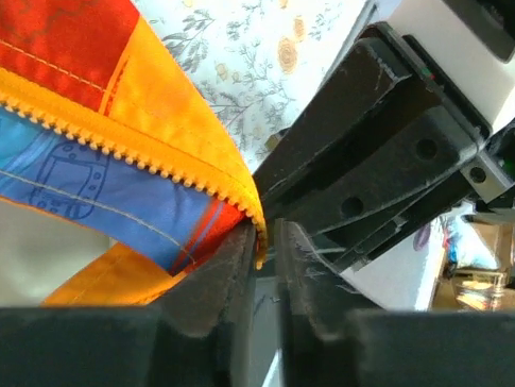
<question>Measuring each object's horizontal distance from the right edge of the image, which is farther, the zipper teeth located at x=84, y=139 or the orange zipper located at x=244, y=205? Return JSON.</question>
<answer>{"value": "the zipper teeth"}</answer>
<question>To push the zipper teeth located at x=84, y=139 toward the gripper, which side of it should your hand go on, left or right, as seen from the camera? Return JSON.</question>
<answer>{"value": "left"}</answer>
